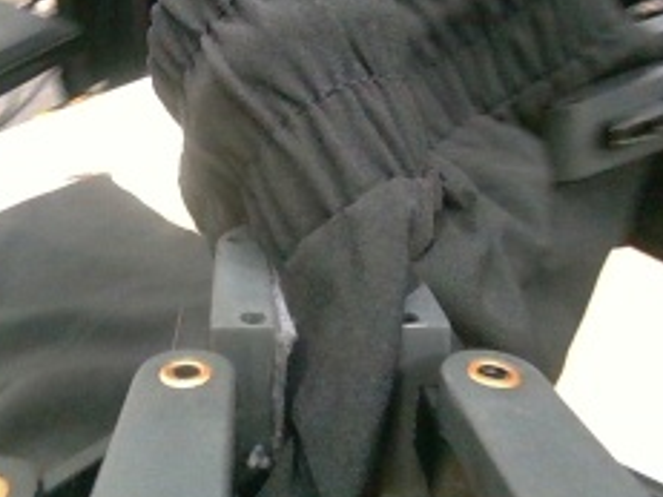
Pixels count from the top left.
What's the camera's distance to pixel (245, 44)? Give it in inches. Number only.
3.5
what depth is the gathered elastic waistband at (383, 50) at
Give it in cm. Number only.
9.8
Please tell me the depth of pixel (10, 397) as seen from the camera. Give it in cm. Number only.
28.4
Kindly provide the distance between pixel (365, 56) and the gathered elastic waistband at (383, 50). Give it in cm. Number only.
0.4
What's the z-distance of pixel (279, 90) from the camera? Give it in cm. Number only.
9.0
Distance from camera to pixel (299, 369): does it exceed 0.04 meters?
yes
